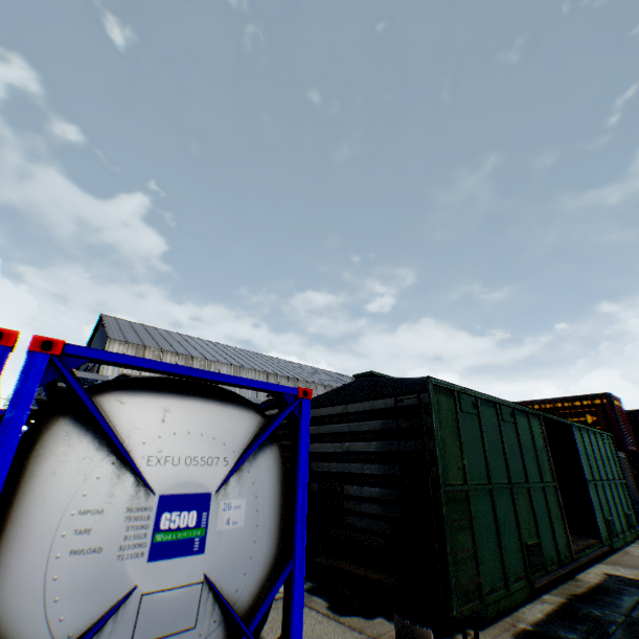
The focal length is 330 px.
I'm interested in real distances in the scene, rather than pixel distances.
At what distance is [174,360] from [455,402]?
29.9m

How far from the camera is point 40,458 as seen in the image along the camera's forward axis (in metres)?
2.67

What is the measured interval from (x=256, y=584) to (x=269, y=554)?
271 mm

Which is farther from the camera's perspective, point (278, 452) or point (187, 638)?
point (278, 452)

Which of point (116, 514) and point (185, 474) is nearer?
point (116, 514)

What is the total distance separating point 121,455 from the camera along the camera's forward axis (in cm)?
290

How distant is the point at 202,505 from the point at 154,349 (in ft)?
100

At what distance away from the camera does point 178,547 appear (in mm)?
2962

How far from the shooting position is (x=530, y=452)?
7712mm

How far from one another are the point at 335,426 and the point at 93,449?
15.9 ft

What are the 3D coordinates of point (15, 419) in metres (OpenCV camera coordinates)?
(-2.29, 0.76, 2.50)

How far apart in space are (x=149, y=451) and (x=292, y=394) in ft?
5.72

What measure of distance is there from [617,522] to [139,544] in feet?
46.4

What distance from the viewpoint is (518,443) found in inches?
290

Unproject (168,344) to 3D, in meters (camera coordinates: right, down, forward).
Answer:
(-15.46, 2.70, 34.21)

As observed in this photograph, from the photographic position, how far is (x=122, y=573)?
2.66 meters

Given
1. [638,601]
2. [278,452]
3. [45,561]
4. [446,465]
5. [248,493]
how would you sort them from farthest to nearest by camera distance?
[638,601] → [446,465] → [278,452] → [248,493] → [45,561]

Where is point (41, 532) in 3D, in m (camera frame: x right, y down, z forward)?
(-2.09, 1.61, 2.51)

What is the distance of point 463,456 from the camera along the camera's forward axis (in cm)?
567

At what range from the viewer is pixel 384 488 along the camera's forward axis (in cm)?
573

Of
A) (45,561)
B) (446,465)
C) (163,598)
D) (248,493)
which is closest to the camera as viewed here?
(45,561)

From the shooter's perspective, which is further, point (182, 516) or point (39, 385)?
point (182, 516)

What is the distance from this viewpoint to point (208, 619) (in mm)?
3020
